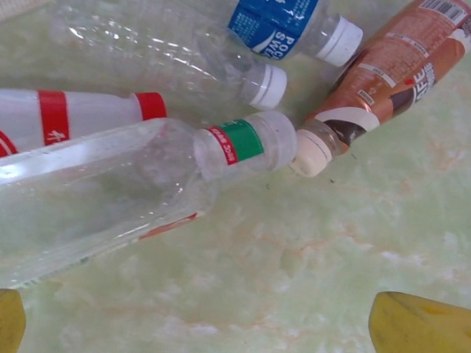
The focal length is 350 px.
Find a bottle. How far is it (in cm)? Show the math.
Pixel: (411, 54)
Edge pixels: (354, 60), (404, 111)
Size in pixels = √((404 - 354)² + (111 - 60)²) = 71 px
True size ≈ 5.0 cm
Depth = focal length · true size / size in pixels = 350 · 5.0 / 71 = 24.6 cm
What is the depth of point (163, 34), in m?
0.21
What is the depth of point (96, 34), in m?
0.20
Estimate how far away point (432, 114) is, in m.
0.30
